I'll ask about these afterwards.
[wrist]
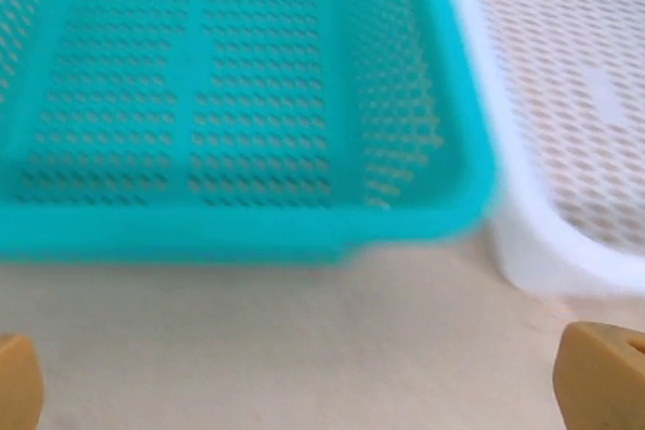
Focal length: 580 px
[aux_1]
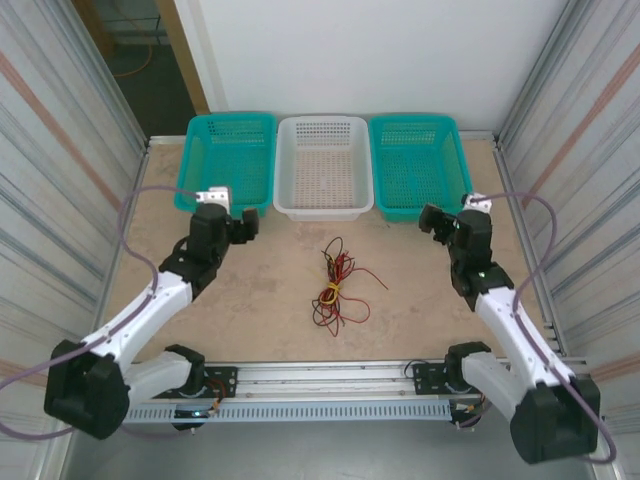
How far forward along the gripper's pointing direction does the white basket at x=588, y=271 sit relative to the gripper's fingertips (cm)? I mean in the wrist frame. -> 8.3
